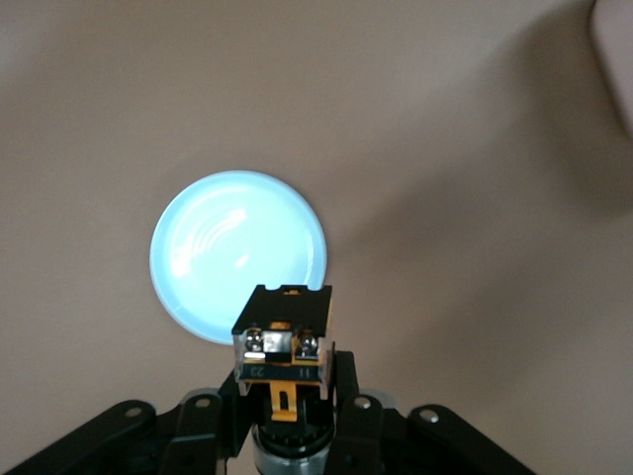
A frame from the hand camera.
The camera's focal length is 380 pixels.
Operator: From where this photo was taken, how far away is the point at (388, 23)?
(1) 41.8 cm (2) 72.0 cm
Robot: 1
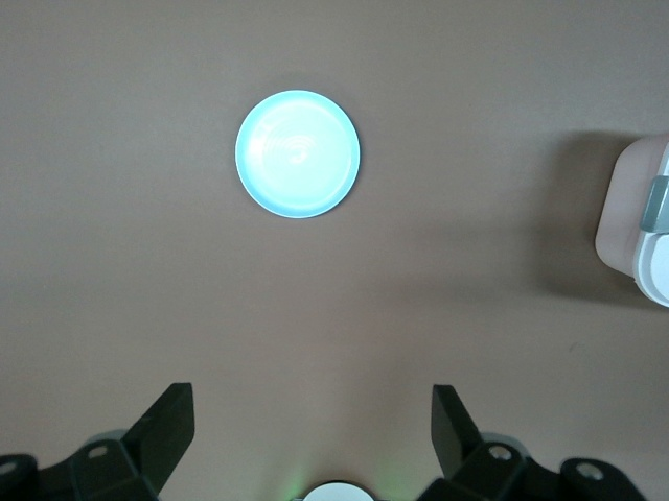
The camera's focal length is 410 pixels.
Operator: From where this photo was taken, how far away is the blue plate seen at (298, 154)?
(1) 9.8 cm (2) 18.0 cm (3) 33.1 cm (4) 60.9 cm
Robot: 4
